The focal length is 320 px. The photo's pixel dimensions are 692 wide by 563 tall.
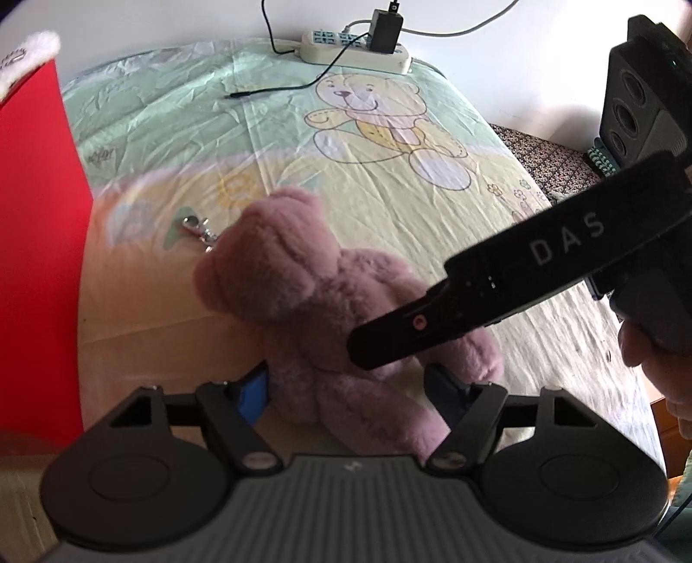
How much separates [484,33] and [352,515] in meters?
0.734

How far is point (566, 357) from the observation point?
20.3 centimetres

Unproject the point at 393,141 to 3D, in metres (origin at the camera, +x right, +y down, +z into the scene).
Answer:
(0.035, -0.145, 0.294)

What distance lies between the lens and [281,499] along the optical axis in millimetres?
48

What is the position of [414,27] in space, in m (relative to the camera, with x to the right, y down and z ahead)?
(0.105, -0.475, 0.438)

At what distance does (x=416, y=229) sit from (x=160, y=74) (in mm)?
402

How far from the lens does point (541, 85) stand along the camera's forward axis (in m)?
0.585

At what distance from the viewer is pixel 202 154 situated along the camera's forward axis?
0.231 meters

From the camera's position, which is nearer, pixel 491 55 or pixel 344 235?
pixel 344 235

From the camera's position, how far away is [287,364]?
135mm

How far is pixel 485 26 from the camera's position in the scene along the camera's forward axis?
1.451 ft

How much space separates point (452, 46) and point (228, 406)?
0.686 meters

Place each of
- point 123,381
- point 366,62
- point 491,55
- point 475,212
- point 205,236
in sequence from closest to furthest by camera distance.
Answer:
point 123,381 → point 205,236 → point 475,212 → point 366,62 → point 491,55

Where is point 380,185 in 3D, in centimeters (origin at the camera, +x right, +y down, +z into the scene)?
(1.9, -8.4, 25.3)

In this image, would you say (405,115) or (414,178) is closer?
(414,178)

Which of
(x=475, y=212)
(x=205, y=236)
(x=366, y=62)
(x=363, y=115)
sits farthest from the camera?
(x=366, y=62)

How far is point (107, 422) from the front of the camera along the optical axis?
0.062 metres

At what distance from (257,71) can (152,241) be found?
0.296 metres

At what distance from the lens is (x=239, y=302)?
0.133 meters

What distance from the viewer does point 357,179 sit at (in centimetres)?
25.0

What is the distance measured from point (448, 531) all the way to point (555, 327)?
0.733 ft

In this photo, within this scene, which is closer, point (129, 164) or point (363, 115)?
point (129, 164)

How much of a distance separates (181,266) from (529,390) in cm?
23.2
